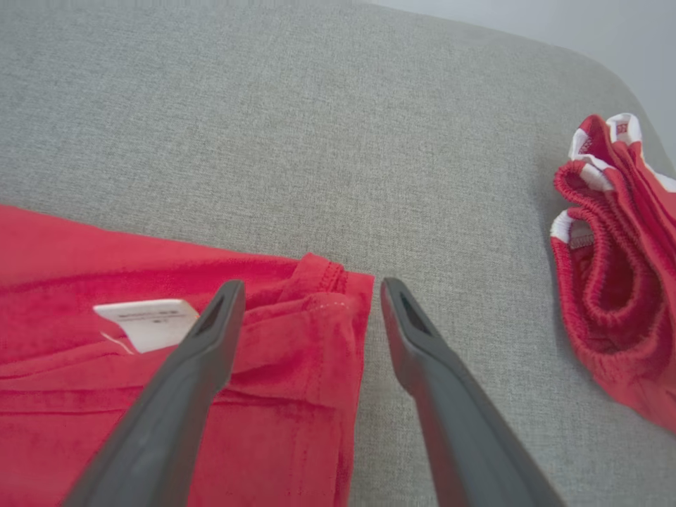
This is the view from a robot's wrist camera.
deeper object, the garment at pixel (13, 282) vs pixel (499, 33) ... Pixel (499, 33)
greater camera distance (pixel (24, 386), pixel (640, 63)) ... Pixel (640, 63)
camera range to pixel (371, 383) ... 0.159 meters
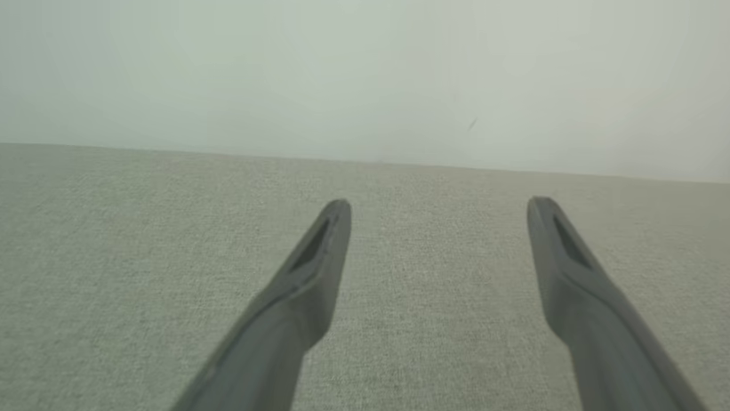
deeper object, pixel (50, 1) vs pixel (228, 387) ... Pixel (50, 1)
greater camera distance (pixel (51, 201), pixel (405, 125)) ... Pixel (405, 125)
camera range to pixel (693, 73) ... 0.564 meters
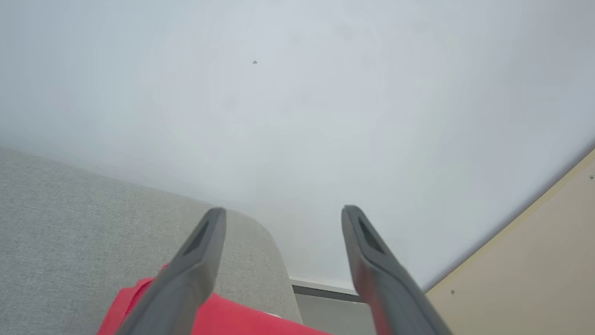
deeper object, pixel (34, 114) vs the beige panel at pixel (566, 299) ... The beige panel at pixel (566, 299)
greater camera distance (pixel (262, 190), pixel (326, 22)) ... Pixel (262, 190)
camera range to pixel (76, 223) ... 0.293 meters
